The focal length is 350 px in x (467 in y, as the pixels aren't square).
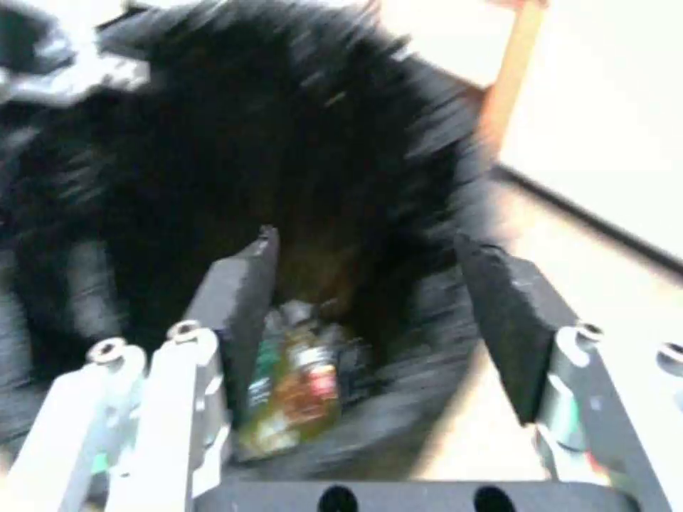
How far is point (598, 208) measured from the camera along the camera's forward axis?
110.4cm

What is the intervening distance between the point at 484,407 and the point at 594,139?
2.779 feet

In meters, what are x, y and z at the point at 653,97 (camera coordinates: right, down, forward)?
(0.855, -0.335, 0.957)

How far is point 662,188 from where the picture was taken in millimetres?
995

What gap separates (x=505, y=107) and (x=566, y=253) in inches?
14.90

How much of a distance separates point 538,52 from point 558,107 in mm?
144

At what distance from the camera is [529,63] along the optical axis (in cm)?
110.1

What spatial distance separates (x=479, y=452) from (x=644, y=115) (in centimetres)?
93.7

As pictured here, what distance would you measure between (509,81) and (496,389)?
0.722m

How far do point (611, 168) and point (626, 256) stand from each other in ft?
0.683

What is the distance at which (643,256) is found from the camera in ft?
3.497

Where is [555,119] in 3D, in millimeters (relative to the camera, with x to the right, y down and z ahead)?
(683, -339, 1114)

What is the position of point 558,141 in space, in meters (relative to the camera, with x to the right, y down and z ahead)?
(0.700, -0.286, 1.125)

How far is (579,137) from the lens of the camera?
1088mm

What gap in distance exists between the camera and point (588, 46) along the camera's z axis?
101.4cm

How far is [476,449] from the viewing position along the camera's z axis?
54.8 cm

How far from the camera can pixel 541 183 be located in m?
1.190

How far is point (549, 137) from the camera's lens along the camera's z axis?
1.139 meters
